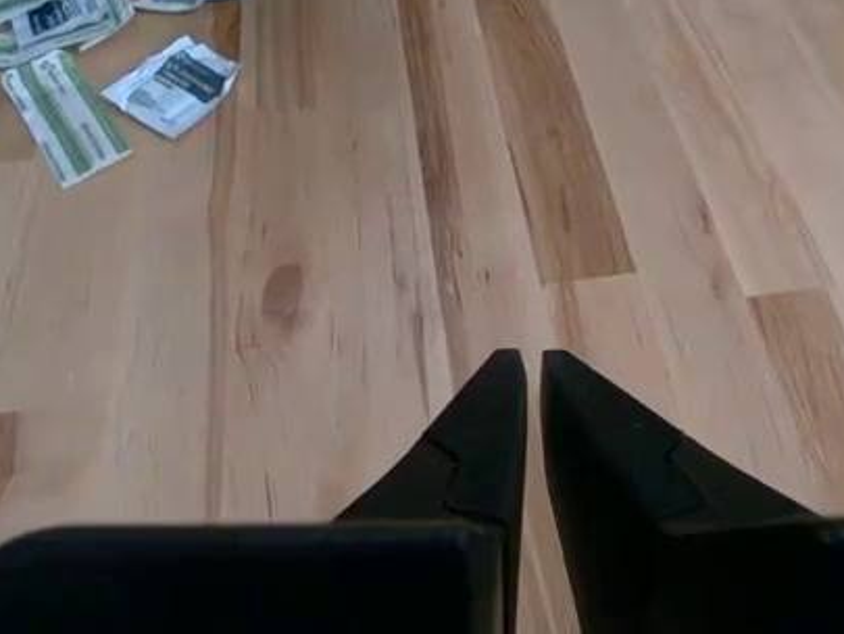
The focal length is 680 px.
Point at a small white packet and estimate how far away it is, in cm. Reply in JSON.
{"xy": [174, 90], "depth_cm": 34.0}
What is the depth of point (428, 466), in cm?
6.7
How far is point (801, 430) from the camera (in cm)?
26.2
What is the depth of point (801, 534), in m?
0.04
